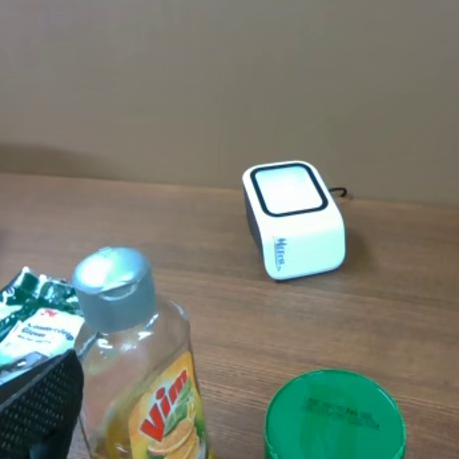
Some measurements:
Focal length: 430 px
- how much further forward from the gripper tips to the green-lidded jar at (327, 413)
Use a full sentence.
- In the gripper's forward direction, the gap from the tips to the green-lidded jar at (327, 413) measures 7.7 centimeters.
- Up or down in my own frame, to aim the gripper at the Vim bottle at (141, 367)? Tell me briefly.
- It's down.
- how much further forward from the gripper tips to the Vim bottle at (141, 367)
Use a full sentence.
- In the gripper's forward direction, the gap from the tips to the Vim bottle at (141, 367) measures 7.1 centimeters.
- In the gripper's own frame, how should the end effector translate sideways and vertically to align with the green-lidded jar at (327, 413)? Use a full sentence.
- Move the gripper 1.8 centimeters to the right and 9.9 centimeters down.
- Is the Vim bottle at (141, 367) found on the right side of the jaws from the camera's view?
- Nope
